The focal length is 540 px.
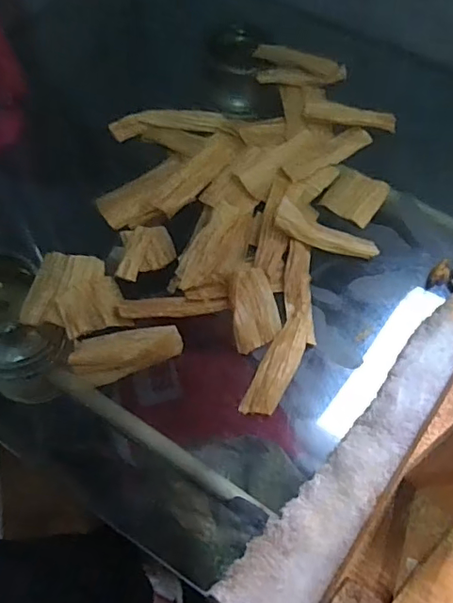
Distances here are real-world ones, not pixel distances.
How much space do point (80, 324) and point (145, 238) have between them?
0.267 ft

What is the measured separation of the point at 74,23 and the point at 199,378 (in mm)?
397

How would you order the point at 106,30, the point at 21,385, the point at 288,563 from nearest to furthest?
the point at 288,563
the point at 21,385
the point at 106,30

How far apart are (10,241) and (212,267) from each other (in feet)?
1.12

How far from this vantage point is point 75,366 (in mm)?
345

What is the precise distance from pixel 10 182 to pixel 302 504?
0.47 m

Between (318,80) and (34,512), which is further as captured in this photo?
(34,512)

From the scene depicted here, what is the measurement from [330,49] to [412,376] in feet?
1.17

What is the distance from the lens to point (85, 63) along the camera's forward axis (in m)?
0.59

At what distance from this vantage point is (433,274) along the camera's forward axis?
39.4 centimetres

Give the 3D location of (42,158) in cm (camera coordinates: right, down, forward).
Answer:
(-20.8, -16.2, 60.7)

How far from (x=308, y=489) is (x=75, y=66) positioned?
507 mm

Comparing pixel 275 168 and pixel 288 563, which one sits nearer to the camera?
pixel 288 563

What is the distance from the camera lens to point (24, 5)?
1.716 feet

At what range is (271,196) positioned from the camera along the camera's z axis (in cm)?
41.1

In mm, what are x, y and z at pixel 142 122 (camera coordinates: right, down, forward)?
(-71, -152, 456)

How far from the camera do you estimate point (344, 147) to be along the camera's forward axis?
454 millimetres

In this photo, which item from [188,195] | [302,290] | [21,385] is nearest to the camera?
[302,290]

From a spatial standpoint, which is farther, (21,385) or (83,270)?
(21,385)

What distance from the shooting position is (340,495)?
315mm

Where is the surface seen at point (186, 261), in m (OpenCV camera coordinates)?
(-0.029, -0.029, 0.383)

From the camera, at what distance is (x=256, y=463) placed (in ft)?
1.72

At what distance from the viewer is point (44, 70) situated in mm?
572
